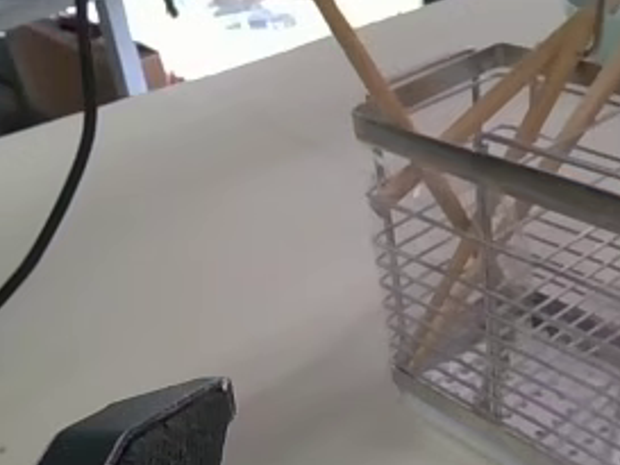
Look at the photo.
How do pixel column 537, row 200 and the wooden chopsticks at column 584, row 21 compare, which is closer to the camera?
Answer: Pixel column 537, row 200 is the nearer one.
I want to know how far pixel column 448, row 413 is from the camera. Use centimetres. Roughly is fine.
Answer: Around 38 centimetres.
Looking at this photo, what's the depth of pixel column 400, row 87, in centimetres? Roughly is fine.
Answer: The depth is 33 centimetres.
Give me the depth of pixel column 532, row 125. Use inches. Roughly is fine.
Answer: That's 14 inches.
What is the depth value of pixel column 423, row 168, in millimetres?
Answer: Roughly 326 millimetres from the viewpoint.
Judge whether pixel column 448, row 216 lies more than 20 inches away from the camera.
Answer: no
